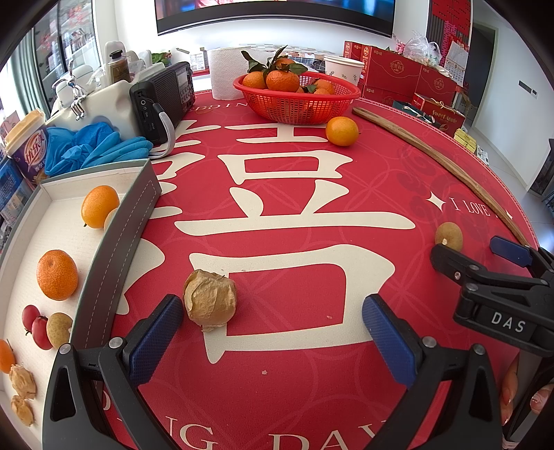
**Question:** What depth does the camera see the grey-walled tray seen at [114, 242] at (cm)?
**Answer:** 10.5 centimeters from the camera.

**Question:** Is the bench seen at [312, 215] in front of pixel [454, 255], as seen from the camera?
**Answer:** Nope

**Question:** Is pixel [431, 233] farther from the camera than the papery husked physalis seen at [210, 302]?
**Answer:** Yep

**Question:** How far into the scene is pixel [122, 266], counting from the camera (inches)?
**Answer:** Roughly 4.5 inches.

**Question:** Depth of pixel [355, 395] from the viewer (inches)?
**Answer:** It's roughly 3.2 inches from the lens.

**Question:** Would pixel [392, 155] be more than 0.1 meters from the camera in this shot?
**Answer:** Yep

